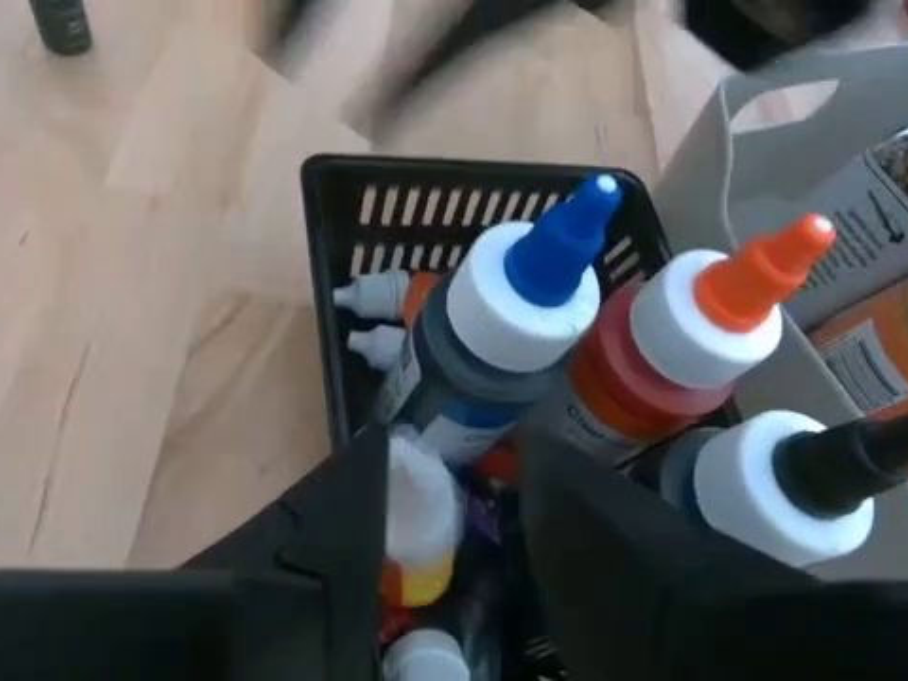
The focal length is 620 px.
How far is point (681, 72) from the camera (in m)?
0.334
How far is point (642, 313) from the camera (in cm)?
12.9
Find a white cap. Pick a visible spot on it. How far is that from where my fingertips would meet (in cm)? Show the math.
Where the fingertips would meet: at (467, 449), depth: about 10.9 cm
White cap: at (413, 511), depth: about 13.1 cm
Forward = object depth - fingertip depth = 13.1 - 10.9 = 2.2 cm
Right of the fingertips: about -0.9 cm
Down from the fingertips: about 1.7 cm
Straight-line distance = sqrt(forward^2 + right^2 + down^2) = sqrt(2.2^2 + (-0.9)^2 + 1.7^2) = 2.9 cm
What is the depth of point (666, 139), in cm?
30.3
